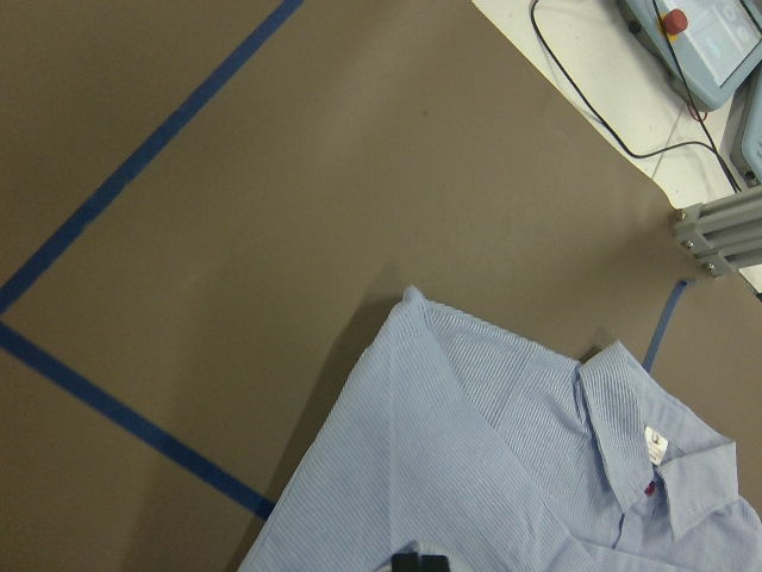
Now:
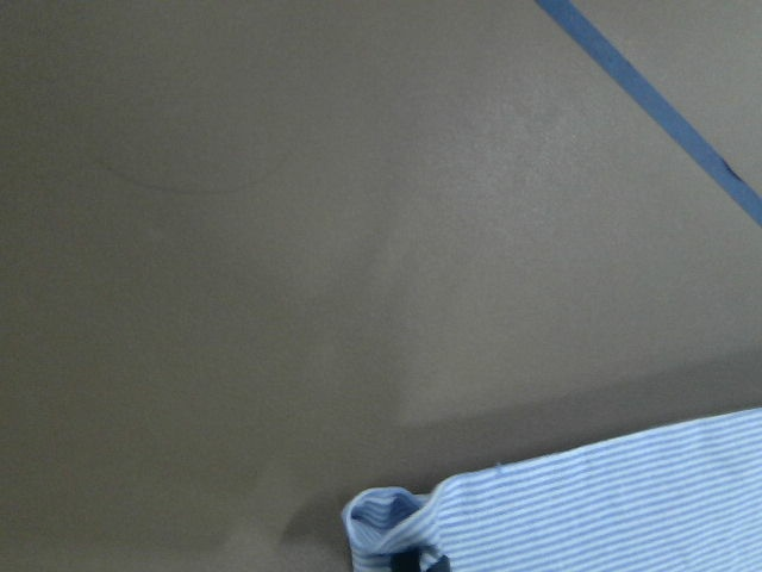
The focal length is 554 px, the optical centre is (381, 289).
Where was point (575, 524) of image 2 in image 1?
out of view
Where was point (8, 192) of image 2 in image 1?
out of view
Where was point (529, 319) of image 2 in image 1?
out of view
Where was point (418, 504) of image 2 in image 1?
out of view
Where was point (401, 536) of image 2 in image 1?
out of view
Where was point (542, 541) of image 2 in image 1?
out of view
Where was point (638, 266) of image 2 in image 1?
out of view
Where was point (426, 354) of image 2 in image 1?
out of view
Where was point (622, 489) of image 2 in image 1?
out of view
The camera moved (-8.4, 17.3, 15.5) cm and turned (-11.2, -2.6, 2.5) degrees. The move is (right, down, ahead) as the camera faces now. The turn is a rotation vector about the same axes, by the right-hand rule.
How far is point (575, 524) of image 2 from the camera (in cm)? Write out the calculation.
In image 1: out of view, so can't triangulate
Depth: about 19.3 cm
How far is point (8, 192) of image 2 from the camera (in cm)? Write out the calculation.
In image 1: out of view, so can't triangulate
Depth: about 13.5 cm
